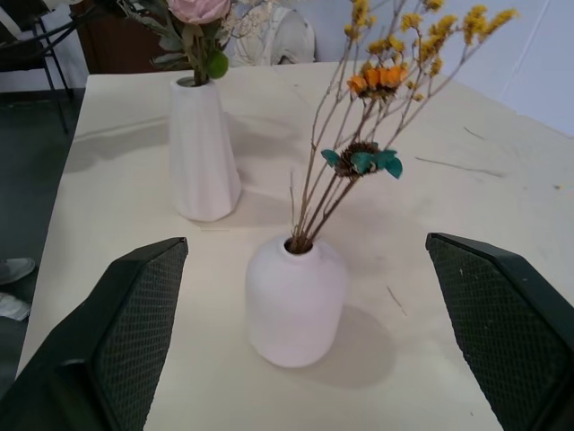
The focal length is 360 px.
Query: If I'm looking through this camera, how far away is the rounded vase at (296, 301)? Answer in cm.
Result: roughly 23 cm
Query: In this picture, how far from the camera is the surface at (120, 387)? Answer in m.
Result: roughly 0.06 m
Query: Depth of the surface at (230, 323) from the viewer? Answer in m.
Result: roughly 0.30 m
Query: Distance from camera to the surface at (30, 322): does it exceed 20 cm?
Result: yes
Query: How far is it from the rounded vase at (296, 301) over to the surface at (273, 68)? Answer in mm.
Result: roughly 718 mm
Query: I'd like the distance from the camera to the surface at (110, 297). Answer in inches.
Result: roughly 3 in
